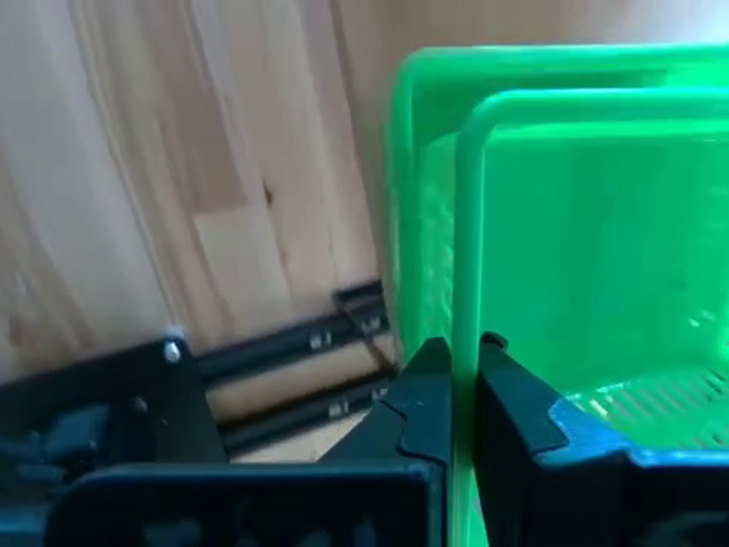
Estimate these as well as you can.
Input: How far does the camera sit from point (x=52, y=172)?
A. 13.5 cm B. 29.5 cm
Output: B.
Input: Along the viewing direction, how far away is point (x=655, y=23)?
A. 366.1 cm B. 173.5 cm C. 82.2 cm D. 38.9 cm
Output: D.
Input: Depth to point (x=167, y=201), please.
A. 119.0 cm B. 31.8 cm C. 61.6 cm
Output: B.
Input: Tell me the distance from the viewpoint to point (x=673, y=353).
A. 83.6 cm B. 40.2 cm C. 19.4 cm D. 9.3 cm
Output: C.
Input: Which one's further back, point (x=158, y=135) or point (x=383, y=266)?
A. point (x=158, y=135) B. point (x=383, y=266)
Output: B.
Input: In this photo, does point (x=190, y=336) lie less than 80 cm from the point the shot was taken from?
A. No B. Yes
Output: B.
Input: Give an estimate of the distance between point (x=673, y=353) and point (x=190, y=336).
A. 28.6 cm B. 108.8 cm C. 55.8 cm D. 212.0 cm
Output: A.
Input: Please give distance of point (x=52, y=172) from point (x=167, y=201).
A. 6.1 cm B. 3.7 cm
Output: A.
